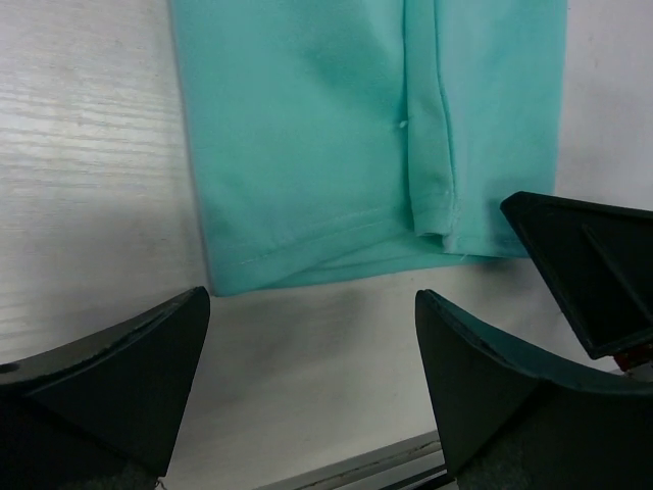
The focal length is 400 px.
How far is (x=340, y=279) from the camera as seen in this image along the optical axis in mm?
182

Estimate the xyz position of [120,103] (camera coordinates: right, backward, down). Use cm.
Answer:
(-6.8, -13.2, -4.9)

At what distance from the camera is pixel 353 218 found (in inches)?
7.07

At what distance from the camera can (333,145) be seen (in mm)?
170

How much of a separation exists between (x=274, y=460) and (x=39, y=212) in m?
0.137

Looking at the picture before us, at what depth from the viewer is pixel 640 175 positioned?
0.304 meters

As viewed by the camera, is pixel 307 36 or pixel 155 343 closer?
pixel 155 343

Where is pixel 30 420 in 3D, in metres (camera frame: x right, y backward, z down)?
(-0.045, -0.061, 0.026)

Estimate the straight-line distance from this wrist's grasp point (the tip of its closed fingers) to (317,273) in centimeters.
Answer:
2.8

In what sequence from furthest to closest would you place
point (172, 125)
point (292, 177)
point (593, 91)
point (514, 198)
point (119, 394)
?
point (593, 91)
point (514, 198)
point (292, 177)
point (172, 125)
point (119, 394)

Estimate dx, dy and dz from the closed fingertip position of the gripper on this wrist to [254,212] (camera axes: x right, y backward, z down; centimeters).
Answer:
(-2.2, -0.7, -3.1)

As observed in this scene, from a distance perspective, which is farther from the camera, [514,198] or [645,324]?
[514,198]

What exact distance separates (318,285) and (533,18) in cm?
19.1

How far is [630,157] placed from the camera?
29.4cm

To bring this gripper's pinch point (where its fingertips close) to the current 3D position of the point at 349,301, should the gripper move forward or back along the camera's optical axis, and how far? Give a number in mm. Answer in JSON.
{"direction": "forward", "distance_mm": 38}

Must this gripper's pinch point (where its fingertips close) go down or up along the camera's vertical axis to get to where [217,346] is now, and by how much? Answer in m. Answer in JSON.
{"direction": "down", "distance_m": 0.021}

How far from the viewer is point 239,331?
16.3 centimetres

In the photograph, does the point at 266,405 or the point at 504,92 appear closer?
the point at 266,405

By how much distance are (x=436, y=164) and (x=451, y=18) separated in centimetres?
7.3

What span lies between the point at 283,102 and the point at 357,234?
64mm

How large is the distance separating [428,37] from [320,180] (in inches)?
3.10

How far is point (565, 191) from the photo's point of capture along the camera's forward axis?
25.9 centimetres

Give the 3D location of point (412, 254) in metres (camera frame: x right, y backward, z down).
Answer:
(0.044, -0.200, 0.003)

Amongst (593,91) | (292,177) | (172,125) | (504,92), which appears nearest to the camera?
(172,125)

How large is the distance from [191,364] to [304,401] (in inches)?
2.67

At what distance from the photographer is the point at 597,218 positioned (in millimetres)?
173

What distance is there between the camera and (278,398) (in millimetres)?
175
